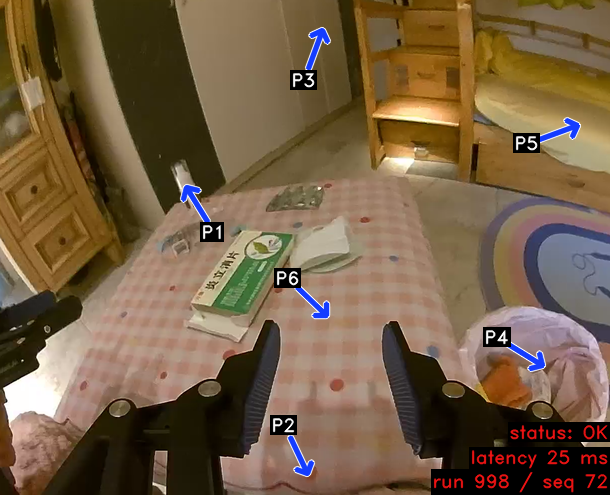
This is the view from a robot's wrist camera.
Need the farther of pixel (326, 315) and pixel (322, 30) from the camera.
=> pixel (322, 30)
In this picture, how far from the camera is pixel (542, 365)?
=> 41.0 centimetres
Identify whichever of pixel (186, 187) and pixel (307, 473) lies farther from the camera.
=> pixel (186, 187)
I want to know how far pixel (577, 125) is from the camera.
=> 78.9 centimetres
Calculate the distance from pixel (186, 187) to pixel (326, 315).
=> 38.2 centimetres
